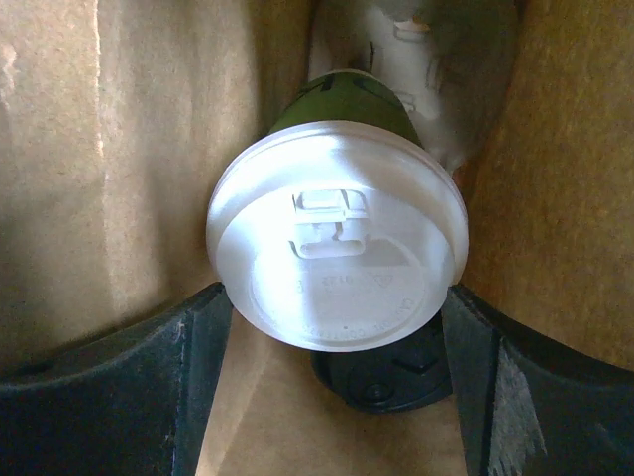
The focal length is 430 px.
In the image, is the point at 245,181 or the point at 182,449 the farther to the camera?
the point at 245,181

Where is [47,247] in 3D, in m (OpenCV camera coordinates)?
(-0.054, 0.002, 0.091)

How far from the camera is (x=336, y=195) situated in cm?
12.3

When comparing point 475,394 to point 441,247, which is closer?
point 475,394

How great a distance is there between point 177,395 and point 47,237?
0.045 m

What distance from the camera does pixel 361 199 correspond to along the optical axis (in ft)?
0.403

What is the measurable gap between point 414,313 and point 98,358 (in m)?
0.093

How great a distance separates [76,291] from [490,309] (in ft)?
0.328

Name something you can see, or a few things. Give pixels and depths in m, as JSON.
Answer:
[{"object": "green coffee cup", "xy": [340, 233], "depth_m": 0.131}]

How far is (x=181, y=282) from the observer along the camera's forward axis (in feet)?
0.461

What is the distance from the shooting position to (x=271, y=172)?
0.125 meters

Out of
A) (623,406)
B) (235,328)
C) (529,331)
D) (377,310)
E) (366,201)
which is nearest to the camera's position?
(623,406)

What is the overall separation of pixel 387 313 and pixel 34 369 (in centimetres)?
9.7

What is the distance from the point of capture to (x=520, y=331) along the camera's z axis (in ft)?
0.310

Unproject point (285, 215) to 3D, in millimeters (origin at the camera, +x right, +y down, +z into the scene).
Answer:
(-9, -7, 130)

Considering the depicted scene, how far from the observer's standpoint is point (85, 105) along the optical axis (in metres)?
0.091

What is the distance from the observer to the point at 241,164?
0.130 meters

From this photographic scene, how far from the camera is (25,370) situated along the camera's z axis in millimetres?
82
